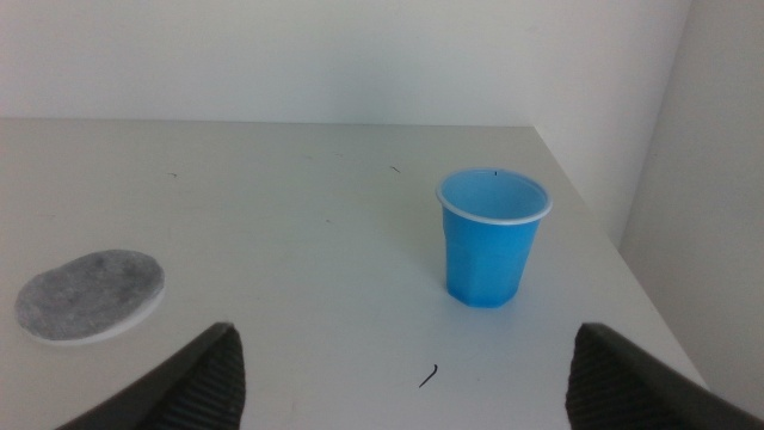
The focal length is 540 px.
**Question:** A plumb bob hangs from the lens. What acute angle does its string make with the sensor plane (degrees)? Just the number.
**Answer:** 31

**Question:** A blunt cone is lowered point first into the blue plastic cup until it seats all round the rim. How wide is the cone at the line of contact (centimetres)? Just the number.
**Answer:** 6.2

